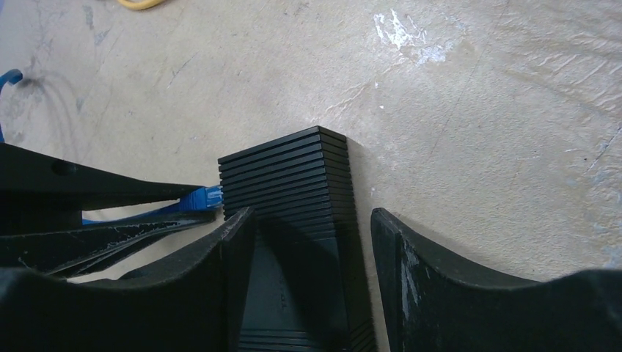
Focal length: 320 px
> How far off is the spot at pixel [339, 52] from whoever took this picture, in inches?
~6.8 inches
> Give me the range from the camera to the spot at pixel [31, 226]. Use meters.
~0.150 meters
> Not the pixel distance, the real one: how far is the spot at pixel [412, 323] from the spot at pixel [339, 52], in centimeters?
~14.0 centimeters
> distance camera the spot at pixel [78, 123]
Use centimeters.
~32.2 centimeters
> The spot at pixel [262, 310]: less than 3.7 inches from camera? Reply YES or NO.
NO
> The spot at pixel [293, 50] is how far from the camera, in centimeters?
~18.9 centimeters
